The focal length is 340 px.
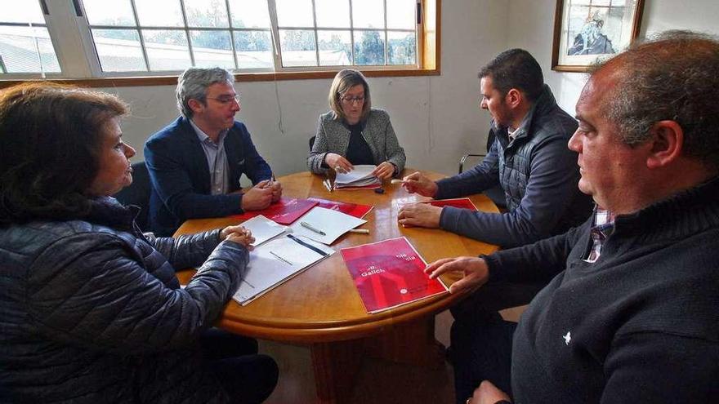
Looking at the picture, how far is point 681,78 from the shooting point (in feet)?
1.57

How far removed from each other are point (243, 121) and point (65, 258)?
194 cm

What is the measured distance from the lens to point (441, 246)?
40.9 inches

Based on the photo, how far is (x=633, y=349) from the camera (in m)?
0.45

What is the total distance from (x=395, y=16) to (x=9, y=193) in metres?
2.65

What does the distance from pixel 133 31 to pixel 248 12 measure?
0.71 metres

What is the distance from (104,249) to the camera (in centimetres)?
61

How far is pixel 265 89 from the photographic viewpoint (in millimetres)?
2352

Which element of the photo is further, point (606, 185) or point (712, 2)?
point (712, 2)

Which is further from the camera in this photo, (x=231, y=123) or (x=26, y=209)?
(x=231, y=123)

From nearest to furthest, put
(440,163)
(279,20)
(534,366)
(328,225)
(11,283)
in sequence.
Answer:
(11,283) → (534,366) → (328,225) → (279,20) → (440,163)

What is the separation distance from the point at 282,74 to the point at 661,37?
84.5 inches

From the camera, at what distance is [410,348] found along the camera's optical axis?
1456 millimetres

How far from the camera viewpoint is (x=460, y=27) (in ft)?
8.82

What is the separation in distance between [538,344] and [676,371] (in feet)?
0.84

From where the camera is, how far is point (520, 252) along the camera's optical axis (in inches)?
38.8

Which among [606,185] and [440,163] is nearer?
[606,185]

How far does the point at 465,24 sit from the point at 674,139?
260cm

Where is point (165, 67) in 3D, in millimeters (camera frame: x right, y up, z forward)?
(-1263, 877, 2229)

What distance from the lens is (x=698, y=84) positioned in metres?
0.47

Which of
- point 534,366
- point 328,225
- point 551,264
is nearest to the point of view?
point 534,366

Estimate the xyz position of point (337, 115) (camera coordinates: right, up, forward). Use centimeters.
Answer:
(-14, 52, 207)

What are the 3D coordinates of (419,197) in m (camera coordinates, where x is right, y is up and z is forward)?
(0.26, 0.02, 1.48)
